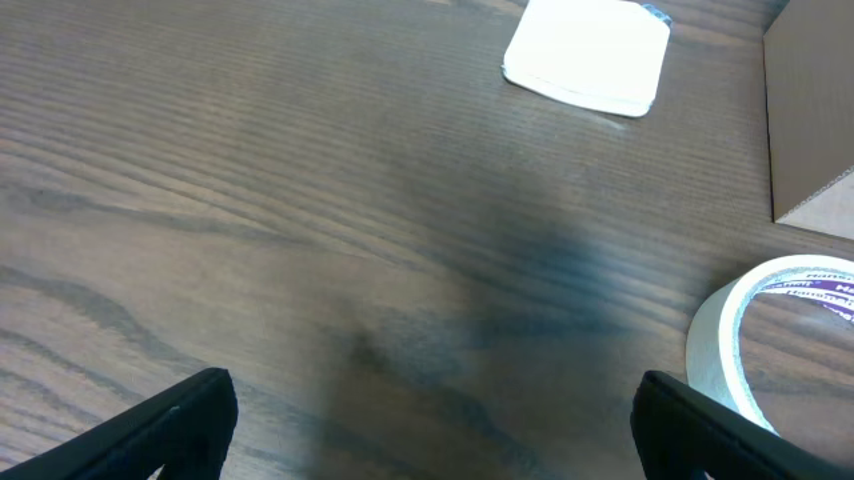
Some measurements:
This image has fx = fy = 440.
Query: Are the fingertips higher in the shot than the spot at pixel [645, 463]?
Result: Yes
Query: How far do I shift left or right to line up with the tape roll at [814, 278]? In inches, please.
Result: Right 6.0 inches
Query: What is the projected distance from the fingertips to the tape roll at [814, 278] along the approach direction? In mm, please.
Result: About 76 millimeters
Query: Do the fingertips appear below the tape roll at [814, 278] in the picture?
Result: Yes
